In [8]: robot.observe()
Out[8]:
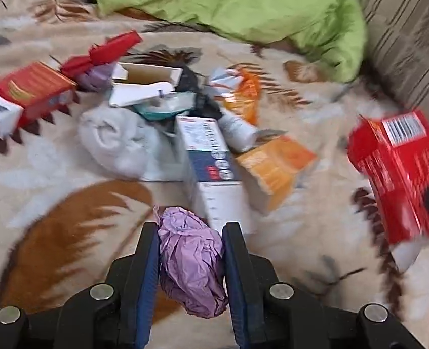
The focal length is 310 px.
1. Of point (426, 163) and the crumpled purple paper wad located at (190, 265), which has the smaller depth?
the crumpled purple paper wad located at (190, 265)
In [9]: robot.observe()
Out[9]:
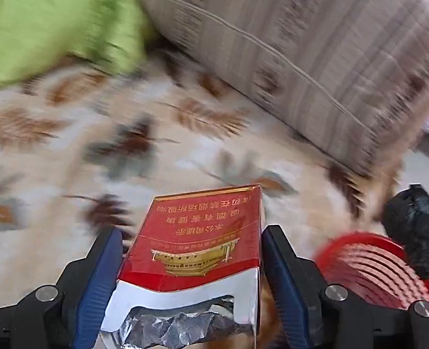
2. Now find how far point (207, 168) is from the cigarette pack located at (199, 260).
about 35.1 cm
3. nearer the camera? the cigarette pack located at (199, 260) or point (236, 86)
the cigarette pack located at (199, 260)
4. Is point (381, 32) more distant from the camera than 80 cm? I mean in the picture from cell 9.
nope
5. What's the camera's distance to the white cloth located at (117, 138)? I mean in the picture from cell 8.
about 20.3 cm
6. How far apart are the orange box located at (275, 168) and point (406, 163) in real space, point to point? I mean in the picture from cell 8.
about 14.0 cm
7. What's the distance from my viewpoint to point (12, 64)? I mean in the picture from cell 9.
about 53.8 cm
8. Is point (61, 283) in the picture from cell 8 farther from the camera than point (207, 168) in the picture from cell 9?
nope
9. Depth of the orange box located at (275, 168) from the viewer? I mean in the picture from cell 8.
about 28.2 cm
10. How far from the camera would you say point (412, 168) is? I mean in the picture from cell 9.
about 147.1 cm
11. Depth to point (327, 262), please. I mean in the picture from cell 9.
about 35.3 cm
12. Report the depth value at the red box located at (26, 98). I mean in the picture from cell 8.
about 21.9 cm
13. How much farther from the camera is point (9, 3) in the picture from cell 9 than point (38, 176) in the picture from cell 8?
32.3 cm
